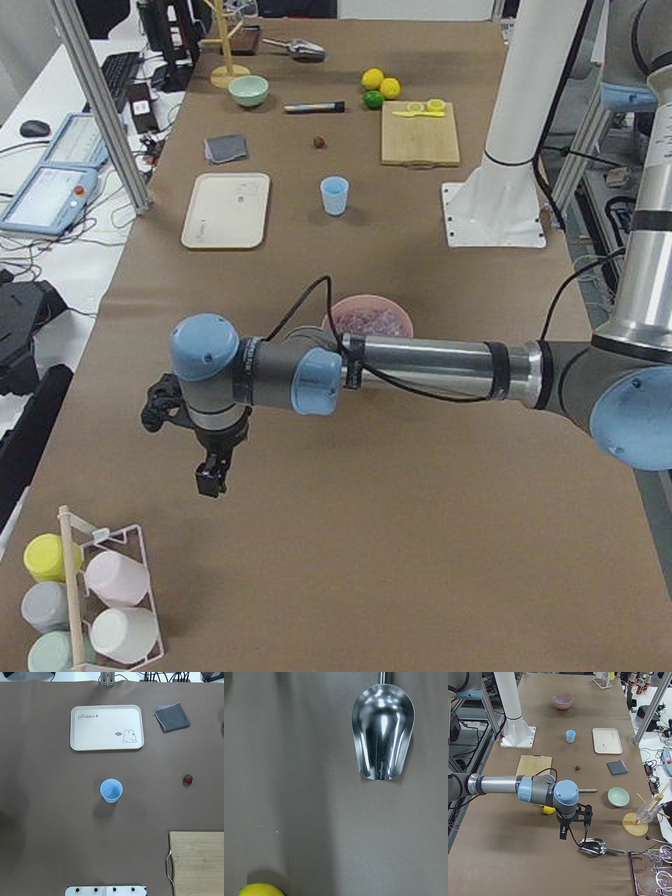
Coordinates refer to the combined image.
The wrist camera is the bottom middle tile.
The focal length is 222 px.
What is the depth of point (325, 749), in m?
0.378
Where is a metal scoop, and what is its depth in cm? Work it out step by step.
Position in the image: (382, 730)
Endpoints: (352, 723), (413, 723)
Size in pixels = 413 − 352 = 61 px
Physical size ≈ 9.4 cm
Depth = focal length × physical size / size in pixels = 222 × 9.4 / 61 = 34.2 cm
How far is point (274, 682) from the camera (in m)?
0.381
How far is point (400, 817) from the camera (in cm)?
37.4
